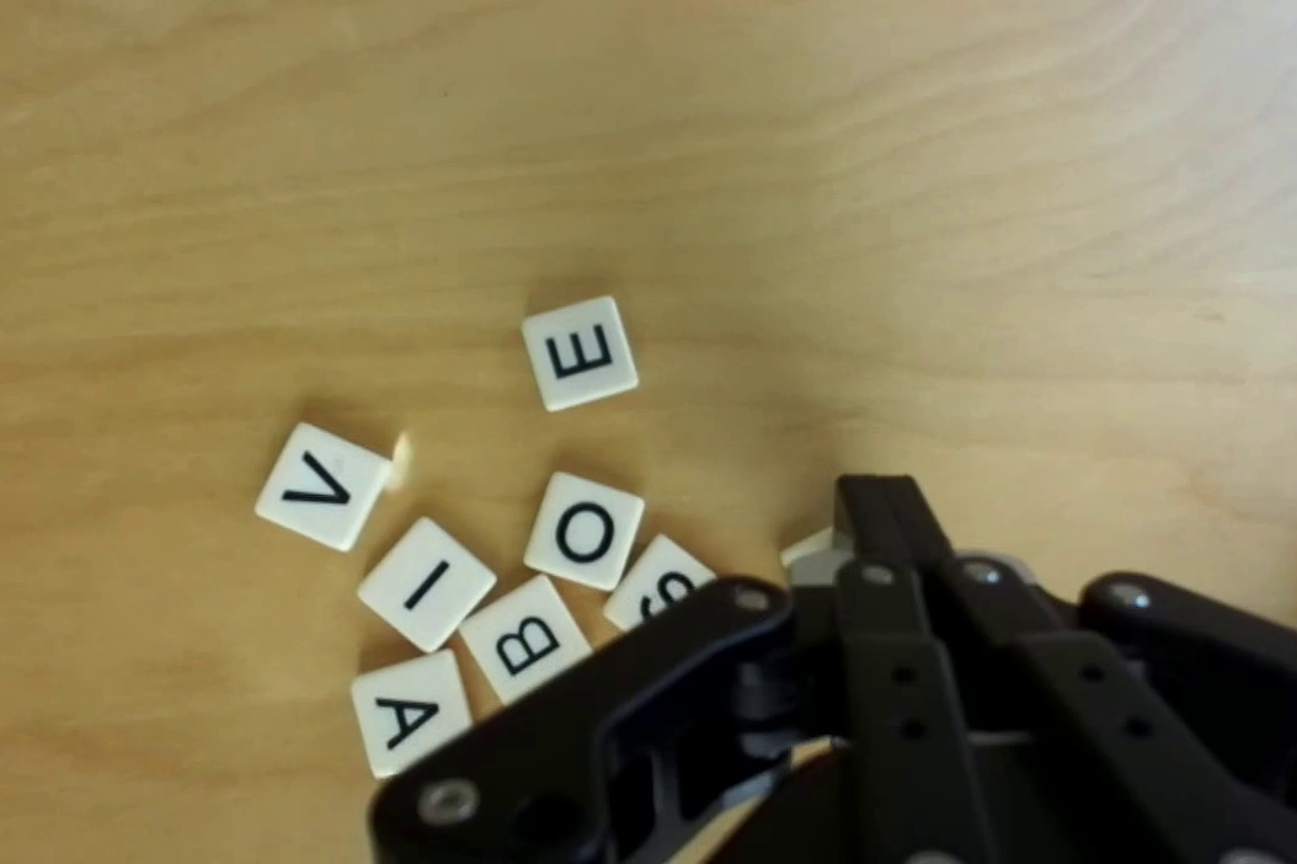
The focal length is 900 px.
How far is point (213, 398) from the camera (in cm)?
16.9
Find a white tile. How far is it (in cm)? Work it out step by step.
Location: (426, 585)
Opposite edges: (392, 625), (461, 544)
Span in the image = sqrt((461 - 392)^2 + (625 - 544)^2) = 106 px
Physical span: about 1.9 cm
Depth = focal length * physical span / span in the image = 900 * 1.9 / 106 = 16.1 cm
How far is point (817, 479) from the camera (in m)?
0.18
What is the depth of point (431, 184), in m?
0.18
